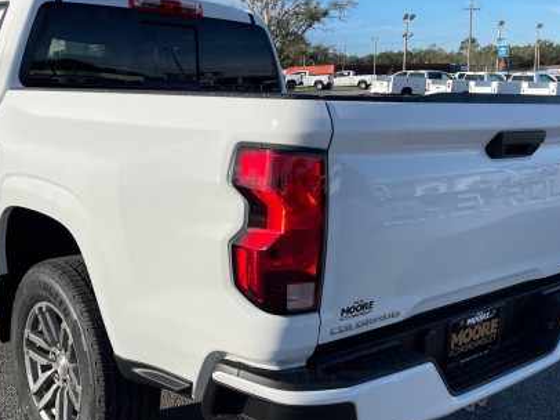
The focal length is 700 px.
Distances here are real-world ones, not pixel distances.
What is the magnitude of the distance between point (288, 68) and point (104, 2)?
75.7 meters

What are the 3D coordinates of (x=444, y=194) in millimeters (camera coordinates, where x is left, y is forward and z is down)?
(-547, 2382, -52)

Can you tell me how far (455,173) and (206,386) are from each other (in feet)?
3.59

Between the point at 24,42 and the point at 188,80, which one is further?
the point at 188,80

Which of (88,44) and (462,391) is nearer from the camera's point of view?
(462,391)

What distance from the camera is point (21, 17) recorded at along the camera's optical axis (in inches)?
131

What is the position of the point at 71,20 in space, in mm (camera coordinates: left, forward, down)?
(1061, 3497, -963)

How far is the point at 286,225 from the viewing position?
78.7 inches

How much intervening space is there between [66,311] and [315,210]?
120 cm

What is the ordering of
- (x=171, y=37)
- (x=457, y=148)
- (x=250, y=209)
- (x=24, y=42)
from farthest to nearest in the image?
1. (x=171, y=37)
2. (x=24, y=42)
3. (x=457, y=148)
4. (x=250, y=209)

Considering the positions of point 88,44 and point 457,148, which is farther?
point 88,44

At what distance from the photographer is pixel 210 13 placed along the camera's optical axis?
414cm

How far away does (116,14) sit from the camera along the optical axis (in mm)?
3712

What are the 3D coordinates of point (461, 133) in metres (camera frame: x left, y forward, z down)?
(-0.61, 2.40, -0.26)

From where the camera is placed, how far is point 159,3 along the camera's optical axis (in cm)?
383

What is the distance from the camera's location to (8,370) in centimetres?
384

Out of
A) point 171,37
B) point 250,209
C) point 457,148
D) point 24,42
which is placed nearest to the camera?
point 250,209

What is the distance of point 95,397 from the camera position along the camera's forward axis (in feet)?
8.34

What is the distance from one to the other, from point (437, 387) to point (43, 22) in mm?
2481

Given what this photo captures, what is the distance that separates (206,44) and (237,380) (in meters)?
2.50

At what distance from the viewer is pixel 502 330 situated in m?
2.92

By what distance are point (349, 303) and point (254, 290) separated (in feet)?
1.10

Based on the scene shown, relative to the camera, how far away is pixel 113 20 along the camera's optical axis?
3.70 m
